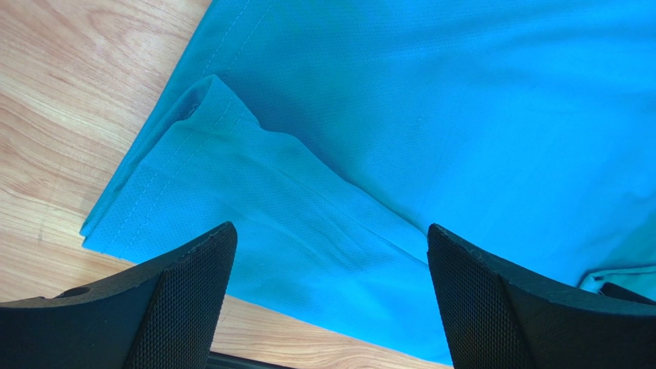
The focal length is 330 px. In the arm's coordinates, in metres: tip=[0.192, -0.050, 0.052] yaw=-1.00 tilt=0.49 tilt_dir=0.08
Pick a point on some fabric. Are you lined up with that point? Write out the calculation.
Fabric: at (361, 121)
Where the gripper would land: (310, 185)
Error right in the image ≈ 0.028 m
Error up in the image ≈ 0.037 m
Image right, in the arm's axes = (cos(yaw), sin(yaw)) = (cos(-1.00), sin(-1.00)) = (0.540, -0.841)
Image up, in the arm's axes = (-sin(yaw), cos(yaw)) = (0.841, 0.540)
Move = error right × image right + error up × image up = 0.028 × (0.540, -0.841) + 0.037 × (0.841, 0.540) = (0.046, -0.004) m
Goal = tip + move = (0.192, -0.050) + (0.046, -0.004) = (0.238, -0.054) m
Length of the move = √(0.046² + (-0.004)²) = 0.046 m
Lined up (within 0.02 m)? 0.046 ≥ 0.02, so no
